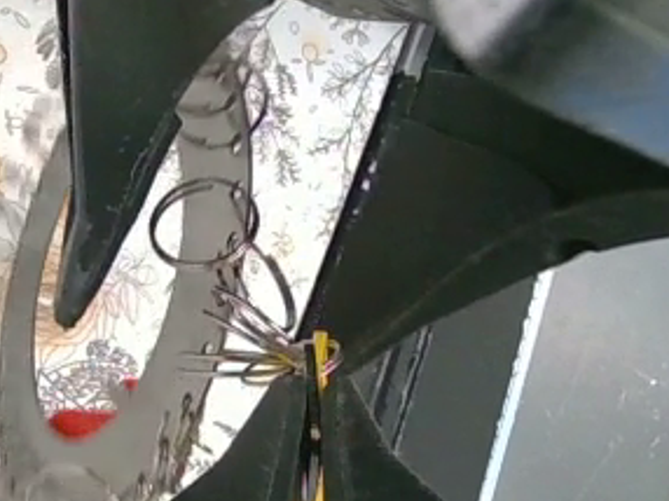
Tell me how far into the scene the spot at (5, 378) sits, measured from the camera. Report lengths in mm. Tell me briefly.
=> About 342 mm.
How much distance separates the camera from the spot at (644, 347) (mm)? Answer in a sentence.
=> I'd say 540 mm.
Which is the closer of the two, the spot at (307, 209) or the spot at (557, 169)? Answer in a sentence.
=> That's the spot at (557, 169).
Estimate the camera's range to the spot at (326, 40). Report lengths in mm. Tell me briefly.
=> 448 mm.
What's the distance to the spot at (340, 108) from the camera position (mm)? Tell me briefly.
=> Maybe 447 mm.
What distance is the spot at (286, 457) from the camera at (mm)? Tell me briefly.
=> About 105 mm.
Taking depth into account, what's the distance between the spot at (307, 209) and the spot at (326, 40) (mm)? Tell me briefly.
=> 86 mm or so.
